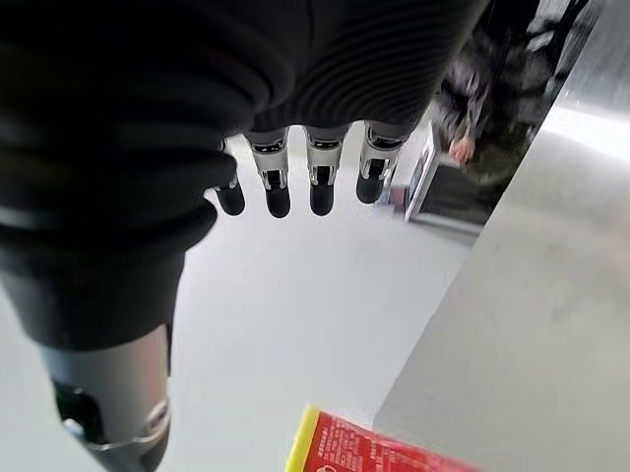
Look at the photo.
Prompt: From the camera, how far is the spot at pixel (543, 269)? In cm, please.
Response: It's 31.8 centimeters away.

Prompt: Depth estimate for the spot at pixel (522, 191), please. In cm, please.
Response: Maybe 41.0 centimeters.

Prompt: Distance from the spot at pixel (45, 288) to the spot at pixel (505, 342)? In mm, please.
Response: Just about 413 millimeters.

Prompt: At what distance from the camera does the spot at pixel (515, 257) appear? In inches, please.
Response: 15.1 inches.

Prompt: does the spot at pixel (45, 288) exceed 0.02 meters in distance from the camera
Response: Yep

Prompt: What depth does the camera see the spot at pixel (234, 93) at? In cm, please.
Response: 5.7 centimeters, roughly.

